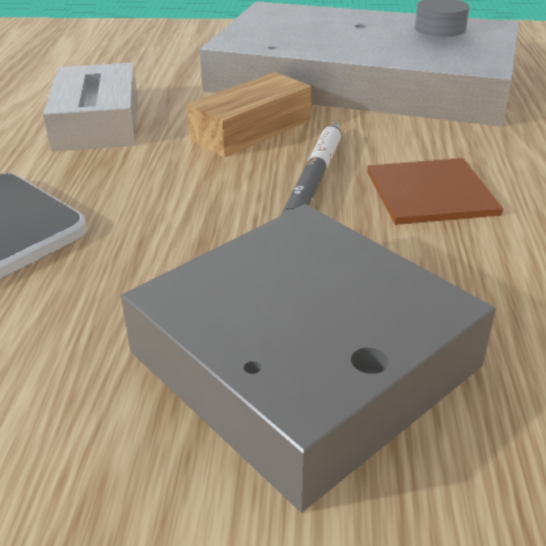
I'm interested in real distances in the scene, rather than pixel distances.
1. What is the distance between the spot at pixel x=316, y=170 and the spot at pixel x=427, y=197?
5.6 centimeters
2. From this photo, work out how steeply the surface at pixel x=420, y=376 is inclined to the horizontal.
90°
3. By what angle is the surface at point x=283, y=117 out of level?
90°
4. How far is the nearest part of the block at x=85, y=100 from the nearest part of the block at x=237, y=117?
3.1 centimeters
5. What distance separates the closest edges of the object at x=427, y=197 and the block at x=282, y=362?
4.9 centimeters
